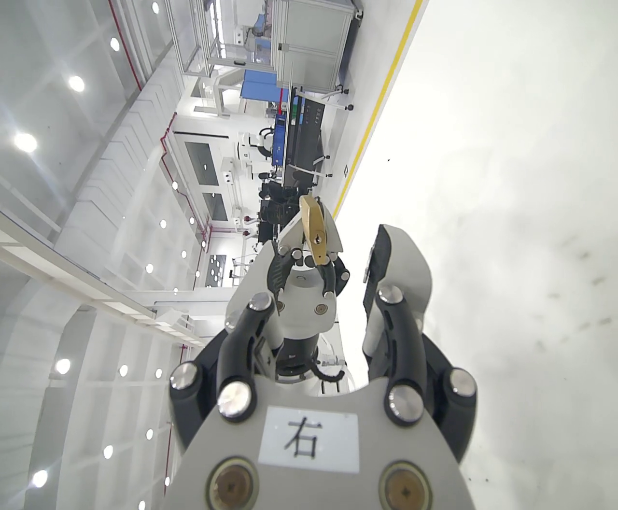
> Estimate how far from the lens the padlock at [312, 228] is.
Roughly 170 millimetres.
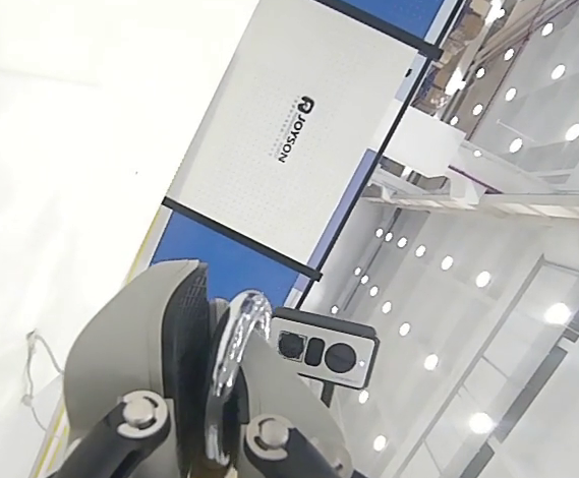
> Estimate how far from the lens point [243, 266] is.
Roughly 3208 millimetres.
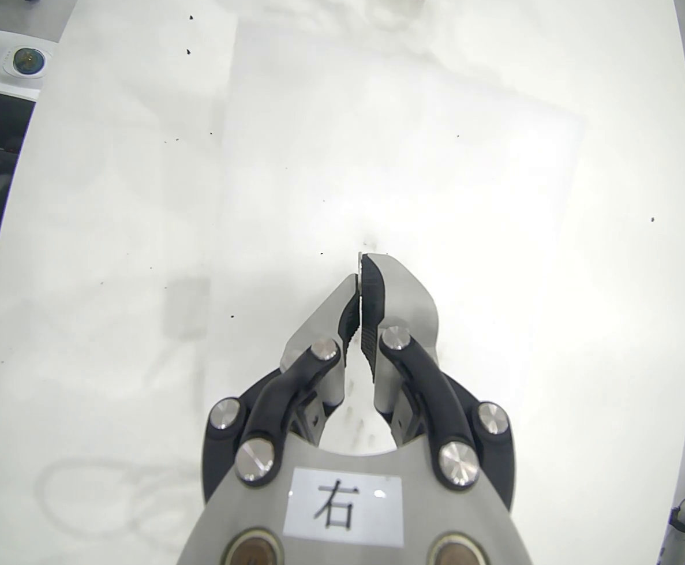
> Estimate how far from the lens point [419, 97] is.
Roughly 192 millimetres.
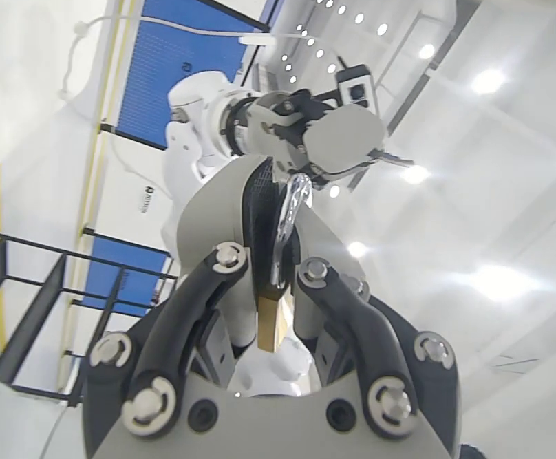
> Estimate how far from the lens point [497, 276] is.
Roughly 4584 millimetres.
